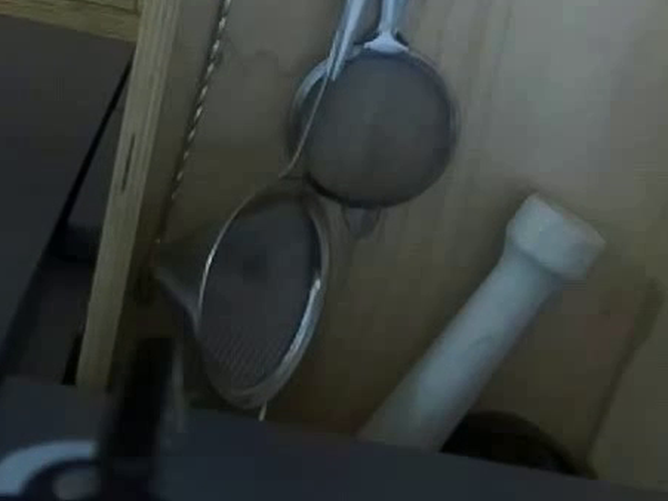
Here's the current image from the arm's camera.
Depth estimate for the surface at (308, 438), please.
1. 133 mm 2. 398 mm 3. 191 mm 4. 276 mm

2.

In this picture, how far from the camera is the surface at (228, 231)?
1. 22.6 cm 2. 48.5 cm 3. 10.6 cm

2.

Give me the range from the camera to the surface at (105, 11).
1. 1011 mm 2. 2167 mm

1.

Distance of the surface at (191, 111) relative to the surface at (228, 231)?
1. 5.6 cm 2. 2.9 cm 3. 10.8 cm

1.

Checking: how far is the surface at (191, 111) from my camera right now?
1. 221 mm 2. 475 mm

2.

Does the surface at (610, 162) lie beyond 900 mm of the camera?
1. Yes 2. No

2.

